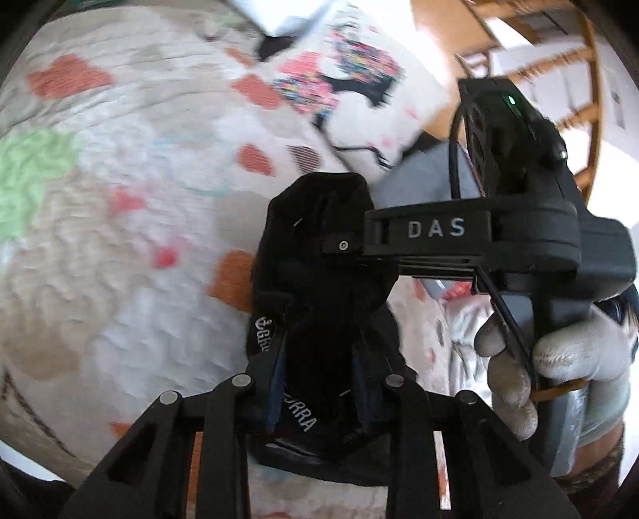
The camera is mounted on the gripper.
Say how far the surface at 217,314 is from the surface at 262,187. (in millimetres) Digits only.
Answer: 170
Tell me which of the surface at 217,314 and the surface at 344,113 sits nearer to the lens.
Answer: surface at 217,314
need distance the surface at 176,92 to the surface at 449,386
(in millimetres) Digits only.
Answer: 840
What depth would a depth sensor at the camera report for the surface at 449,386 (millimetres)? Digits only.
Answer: 563
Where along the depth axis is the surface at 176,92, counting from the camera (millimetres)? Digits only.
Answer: 191
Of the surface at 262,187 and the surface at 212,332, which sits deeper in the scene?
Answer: surface at 262,187
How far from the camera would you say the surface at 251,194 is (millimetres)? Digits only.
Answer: 254
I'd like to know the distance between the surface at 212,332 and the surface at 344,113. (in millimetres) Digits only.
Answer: 446
